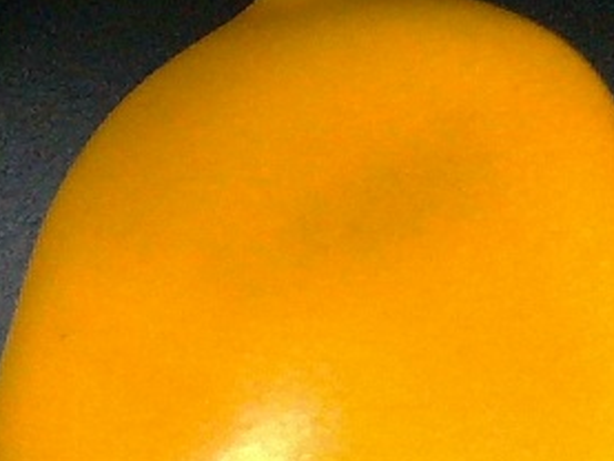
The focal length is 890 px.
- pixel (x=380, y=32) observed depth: 6.7cm
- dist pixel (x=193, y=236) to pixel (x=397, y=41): 2.1cm
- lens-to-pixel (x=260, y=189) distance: 6.1cm
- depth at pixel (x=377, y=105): 6.3cm
